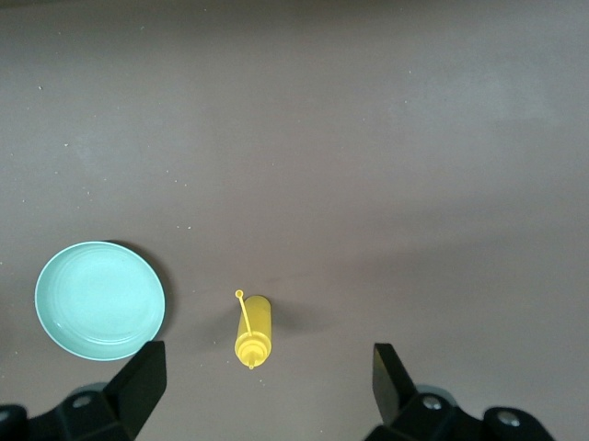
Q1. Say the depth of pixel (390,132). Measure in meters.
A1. ~0.569 metres

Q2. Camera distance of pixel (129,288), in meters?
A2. ~0.576 metres

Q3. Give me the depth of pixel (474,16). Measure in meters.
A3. ~0.551 metres

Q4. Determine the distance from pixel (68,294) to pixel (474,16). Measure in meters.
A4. ~0.781 metres

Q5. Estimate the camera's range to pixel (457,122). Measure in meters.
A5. ~0.574 metres

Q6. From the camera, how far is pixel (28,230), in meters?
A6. ~0.557 metres

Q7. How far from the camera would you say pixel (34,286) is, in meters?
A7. ~0.572 metres

